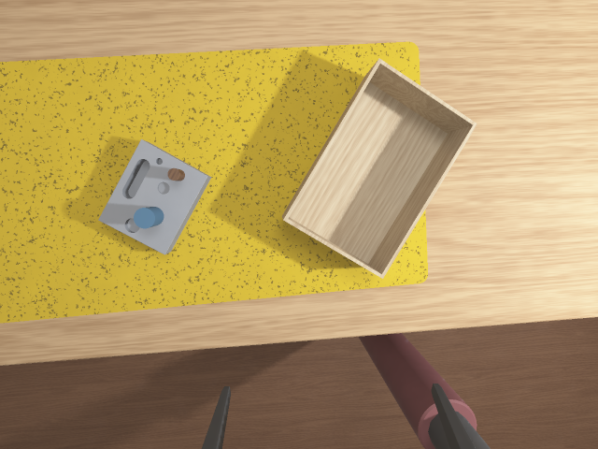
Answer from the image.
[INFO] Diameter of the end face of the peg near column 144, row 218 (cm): 2.5
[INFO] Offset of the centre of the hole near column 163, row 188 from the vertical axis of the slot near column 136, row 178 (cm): 3.6
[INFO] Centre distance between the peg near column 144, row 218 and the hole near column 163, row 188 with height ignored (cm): 3.8
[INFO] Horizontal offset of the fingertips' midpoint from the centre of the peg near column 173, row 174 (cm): 16.4
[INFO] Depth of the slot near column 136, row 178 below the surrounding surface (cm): 2.0
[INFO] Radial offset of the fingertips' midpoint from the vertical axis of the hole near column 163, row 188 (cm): 17.3
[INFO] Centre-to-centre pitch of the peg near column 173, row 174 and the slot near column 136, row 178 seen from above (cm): 5.4
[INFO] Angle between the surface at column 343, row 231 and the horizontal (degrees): 0
